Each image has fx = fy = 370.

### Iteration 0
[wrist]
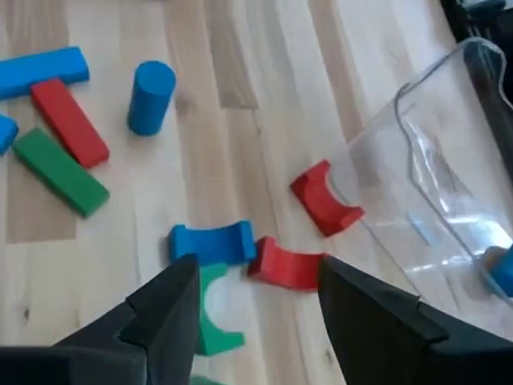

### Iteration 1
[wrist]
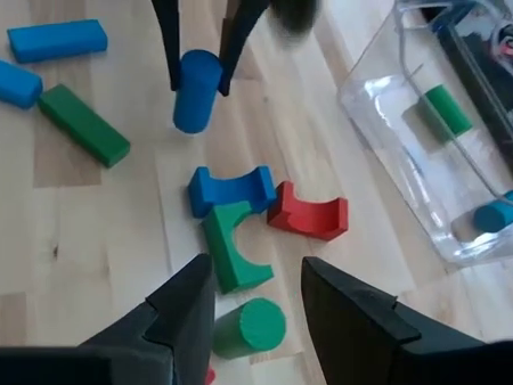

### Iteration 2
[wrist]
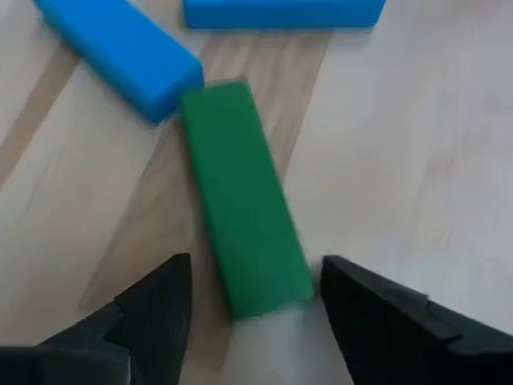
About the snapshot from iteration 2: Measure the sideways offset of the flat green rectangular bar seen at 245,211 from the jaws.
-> left 0.6 cm

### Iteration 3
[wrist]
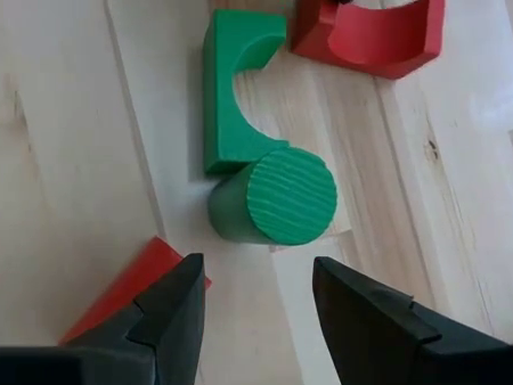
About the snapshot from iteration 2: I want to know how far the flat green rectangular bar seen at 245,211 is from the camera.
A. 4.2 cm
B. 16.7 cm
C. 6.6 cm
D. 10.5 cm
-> D
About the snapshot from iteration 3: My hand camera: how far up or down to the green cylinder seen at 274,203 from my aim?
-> up 1.8 cm
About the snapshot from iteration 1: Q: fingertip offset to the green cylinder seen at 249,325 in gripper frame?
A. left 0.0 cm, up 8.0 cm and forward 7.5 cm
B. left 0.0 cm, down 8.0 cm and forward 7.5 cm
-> B
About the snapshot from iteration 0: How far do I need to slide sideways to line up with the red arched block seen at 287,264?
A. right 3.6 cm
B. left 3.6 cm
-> A
